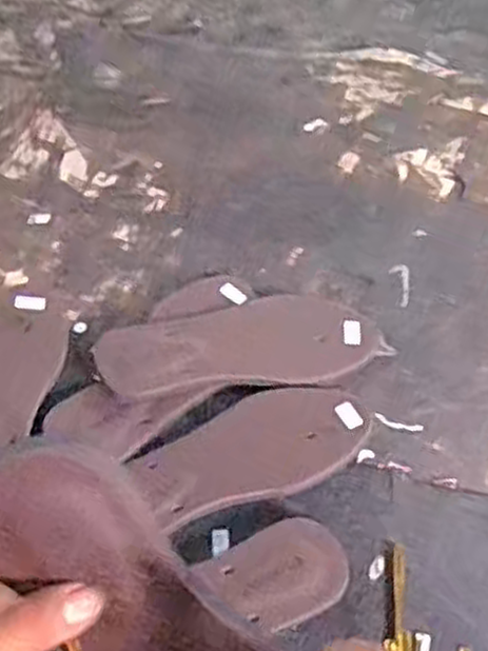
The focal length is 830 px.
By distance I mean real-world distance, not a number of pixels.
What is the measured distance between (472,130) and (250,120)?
0.240m

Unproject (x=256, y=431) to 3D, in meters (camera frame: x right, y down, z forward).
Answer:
(0.010, 0.087, 0.678)

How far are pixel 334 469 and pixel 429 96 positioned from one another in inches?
19.21

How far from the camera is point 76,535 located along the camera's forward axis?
340 mm

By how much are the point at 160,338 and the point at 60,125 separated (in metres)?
0.348

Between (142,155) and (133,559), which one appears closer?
(133,559)

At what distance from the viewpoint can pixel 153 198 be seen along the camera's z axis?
87.8 centimetres

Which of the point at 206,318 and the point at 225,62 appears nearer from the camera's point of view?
the point at 206,318

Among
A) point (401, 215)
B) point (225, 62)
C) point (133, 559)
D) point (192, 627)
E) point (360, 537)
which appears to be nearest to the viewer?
point (133, 559)

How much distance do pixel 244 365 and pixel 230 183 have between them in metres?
0.245

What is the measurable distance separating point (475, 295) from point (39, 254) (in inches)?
16.86

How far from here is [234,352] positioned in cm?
72.6

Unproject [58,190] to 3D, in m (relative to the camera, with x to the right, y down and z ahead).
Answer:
(-0.197, -0.142, 0.900)

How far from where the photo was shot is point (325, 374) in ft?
2.366

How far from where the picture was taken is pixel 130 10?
42.20 inches

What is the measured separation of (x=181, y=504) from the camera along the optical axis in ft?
2.062

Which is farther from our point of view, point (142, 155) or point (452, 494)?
point (142, 155)

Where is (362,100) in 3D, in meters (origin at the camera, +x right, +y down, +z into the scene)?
(0.130, -0.246, 0.943)

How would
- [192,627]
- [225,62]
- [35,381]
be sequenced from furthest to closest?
[225,62] → [35,381] → [192,627]

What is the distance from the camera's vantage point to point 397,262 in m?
0.803

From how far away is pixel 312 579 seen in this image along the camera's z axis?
23.15 inches

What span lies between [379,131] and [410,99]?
64 millimetres

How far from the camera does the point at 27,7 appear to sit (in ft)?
3.546
